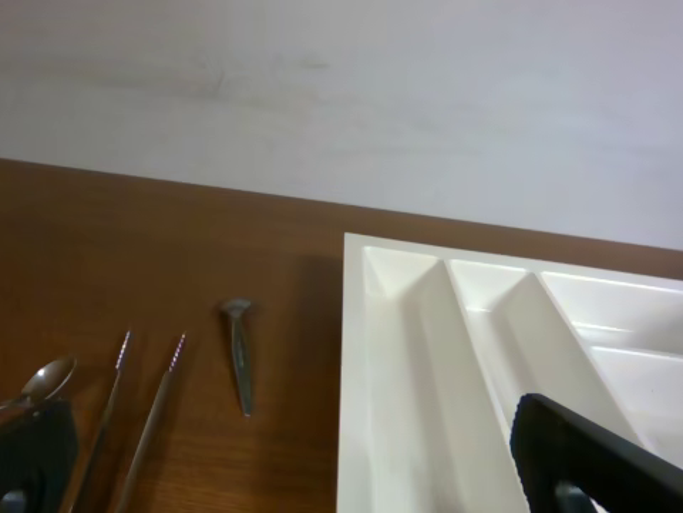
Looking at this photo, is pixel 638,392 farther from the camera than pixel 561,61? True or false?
false
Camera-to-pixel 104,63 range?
approx. 21.0 inches
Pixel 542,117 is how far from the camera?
approx. 22.6 inches
